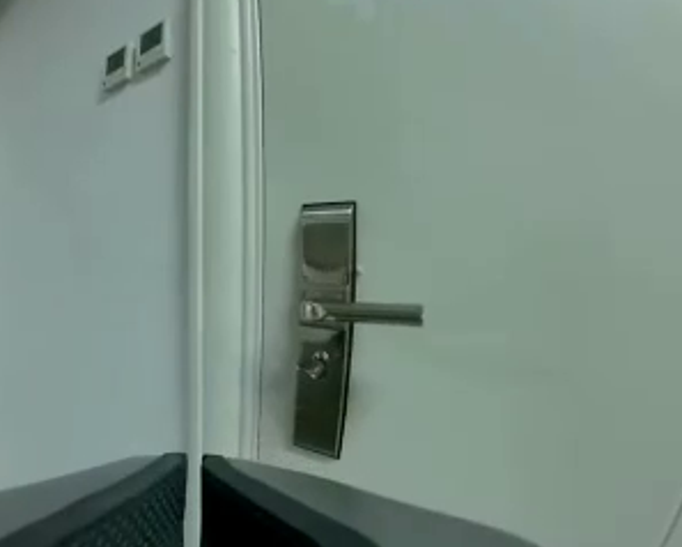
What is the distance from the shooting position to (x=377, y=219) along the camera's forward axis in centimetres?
42.7

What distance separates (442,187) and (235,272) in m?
0.288

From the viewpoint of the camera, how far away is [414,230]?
0.414 m

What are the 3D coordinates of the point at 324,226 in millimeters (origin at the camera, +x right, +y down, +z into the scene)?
(-19, -58, 437)

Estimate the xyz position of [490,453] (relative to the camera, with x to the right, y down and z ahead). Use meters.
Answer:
(0.183, 0.200, 0.389)

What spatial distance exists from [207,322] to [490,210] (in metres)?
0.393

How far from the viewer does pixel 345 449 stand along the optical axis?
1.462ft

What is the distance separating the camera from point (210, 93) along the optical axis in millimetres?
466

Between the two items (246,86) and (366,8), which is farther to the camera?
(246,86)

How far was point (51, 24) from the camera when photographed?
0.648 meters

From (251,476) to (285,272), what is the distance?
15.34 inches

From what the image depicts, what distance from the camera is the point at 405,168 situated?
1.357 ft

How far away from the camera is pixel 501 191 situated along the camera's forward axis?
1.250 feet

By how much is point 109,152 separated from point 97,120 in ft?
0.320

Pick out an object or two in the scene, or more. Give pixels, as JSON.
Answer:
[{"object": "hairline slit", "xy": [194, 458]}, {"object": "lock plate", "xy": [327, 325]}]

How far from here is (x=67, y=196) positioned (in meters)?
0.625

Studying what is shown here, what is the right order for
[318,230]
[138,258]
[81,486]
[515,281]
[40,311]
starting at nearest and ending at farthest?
[81,486] → [515,281] → [318,230] → [138,258] → [40,311]

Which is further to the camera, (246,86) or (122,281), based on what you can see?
(122,281)
